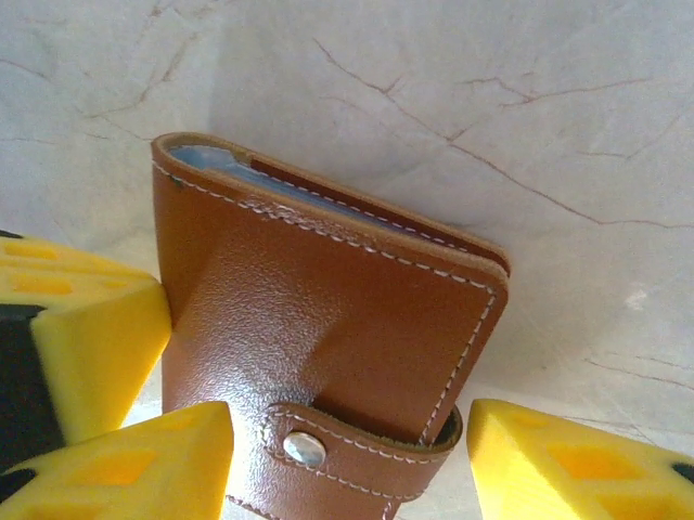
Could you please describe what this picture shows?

A brown leather wallet or card holder with pale stitching and a snap strap lies on a pale, marble-like surface, with yellow gripper fingers around the edge of the view.

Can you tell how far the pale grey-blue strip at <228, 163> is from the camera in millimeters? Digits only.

87

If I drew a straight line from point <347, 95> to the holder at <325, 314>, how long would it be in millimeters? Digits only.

41

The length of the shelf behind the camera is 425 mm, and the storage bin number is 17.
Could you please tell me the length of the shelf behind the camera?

425 mm

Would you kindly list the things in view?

There is a brown stitched leather wallet or card holder with a metal snap, yellow gripper fingers, and a pale veined surface.

